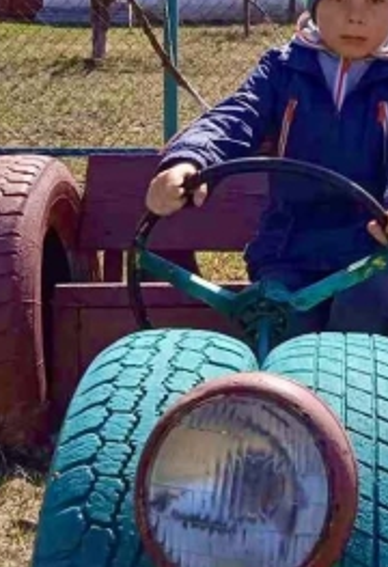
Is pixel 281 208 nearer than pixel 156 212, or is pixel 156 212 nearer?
pixel 156 212

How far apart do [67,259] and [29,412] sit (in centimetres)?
69

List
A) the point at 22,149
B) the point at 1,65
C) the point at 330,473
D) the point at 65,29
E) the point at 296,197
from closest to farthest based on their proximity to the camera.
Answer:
the point at 330,473
the point at 296,197
the point at 22,149
the point at 1,65
the point at 65,29

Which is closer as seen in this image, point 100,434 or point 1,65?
point 100,434

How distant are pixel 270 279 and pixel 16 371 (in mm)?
788

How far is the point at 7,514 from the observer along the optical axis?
336 centimetres

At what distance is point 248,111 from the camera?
11.0 feet

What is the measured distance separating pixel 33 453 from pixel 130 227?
0.80 meters

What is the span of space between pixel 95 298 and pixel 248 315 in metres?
0.96

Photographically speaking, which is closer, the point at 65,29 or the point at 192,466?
the point at 192,466

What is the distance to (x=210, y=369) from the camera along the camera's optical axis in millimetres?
2126

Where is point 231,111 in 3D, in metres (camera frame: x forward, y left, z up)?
(3.32, -0.09, 0.40)

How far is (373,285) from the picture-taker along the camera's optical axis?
313cm

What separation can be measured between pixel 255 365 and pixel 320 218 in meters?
1.11

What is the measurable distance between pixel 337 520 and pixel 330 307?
1535 millimetres

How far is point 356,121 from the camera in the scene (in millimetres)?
3322

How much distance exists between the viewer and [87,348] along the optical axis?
3667 millimetres

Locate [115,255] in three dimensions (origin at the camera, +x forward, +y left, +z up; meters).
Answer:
(4.56, 0.25, 0.09)

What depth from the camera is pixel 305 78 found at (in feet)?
11.1

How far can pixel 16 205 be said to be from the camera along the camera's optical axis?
11.8 feet

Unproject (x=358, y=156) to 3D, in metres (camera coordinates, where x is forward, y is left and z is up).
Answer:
(3.32, -0.38, 0.29)

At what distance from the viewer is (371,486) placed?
1887mm

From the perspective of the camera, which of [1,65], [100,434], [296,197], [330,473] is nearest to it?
[330,473]
